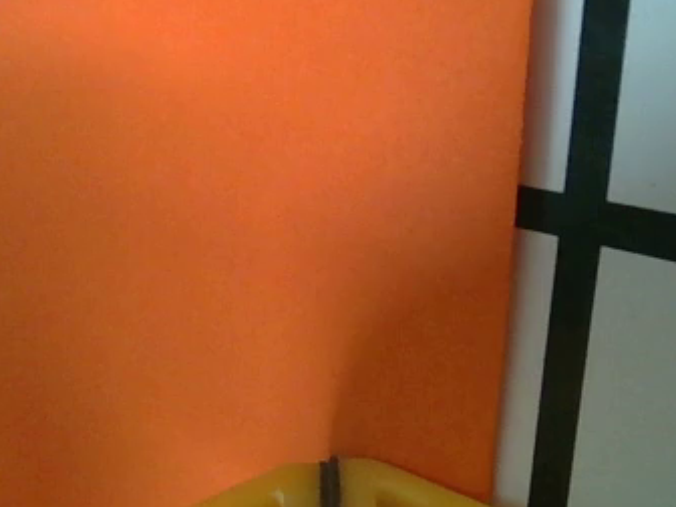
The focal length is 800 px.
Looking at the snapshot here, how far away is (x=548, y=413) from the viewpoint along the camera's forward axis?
3.03 inches

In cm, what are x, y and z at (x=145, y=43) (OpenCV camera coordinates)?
(-2.5, -2.7, 10.0)

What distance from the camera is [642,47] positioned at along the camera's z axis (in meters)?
0.064

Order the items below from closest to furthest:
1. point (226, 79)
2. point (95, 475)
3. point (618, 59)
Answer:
point (618, 59)
point (226, 79)
point (95, 475)

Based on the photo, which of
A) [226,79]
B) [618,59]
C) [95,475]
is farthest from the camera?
[95,475]

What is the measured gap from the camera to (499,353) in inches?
3.06

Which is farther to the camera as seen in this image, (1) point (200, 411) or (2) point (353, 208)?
(1) point (200, 411)

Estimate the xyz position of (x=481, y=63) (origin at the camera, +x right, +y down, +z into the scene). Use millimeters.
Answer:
(13, -17, 72)

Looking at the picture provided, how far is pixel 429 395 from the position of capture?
0.084m

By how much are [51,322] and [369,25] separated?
0.077 m

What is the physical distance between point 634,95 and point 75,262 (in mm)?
86

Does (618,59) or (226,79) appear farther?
(226,79)

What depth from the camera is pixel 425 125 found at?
7.7 centimetres

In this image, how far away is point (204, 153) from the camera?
0.097 m

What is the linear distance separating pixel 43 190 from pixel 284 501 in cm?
6.6

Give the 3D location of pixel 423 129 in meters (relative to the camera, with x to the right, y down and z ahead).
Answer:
(0.008, -0.012, 0.077)

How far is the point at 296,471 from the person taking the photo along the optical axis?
0.284ft

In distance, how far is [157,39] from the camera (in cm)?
9.8

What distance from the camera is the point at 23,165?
0.402ft

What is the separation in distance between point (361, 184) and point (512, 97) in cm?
1.9

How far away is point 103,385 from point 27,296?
0.021 metres

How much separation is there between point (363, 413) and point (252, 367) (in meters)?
0.017

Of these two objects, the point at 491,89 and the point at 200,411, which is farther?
the point at 200,411
